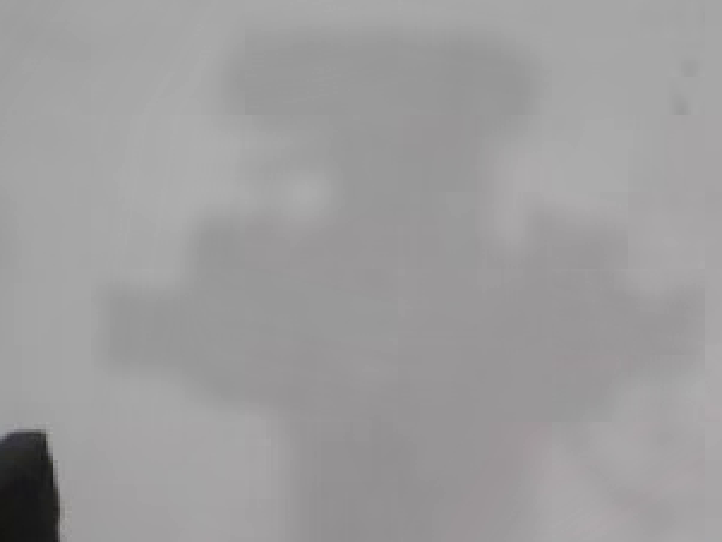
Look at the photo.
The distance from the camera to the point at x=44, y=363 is 37.3 cm.
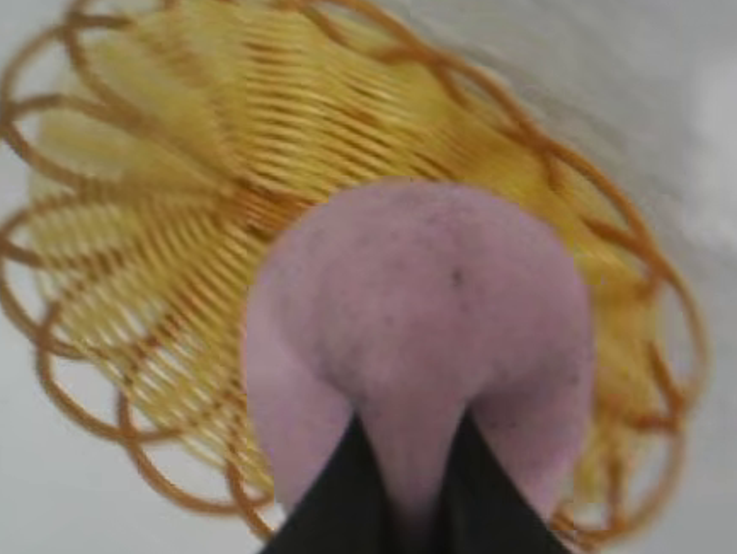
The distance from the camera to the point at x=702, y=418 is 24.1 cm.
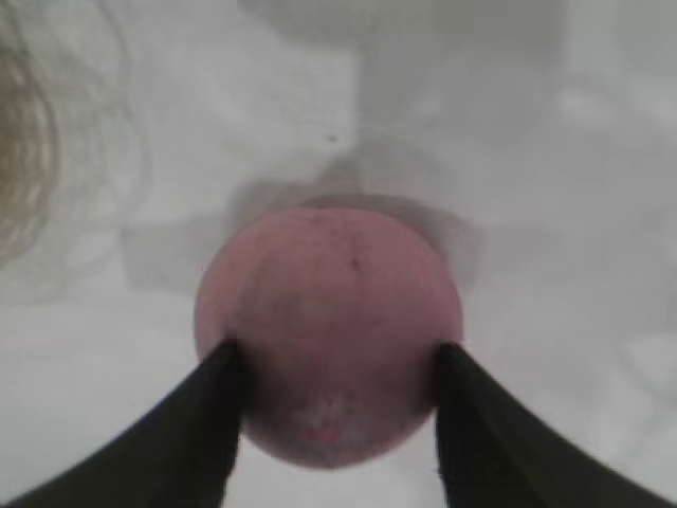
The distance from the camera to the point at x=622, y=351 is 17.0 cm.
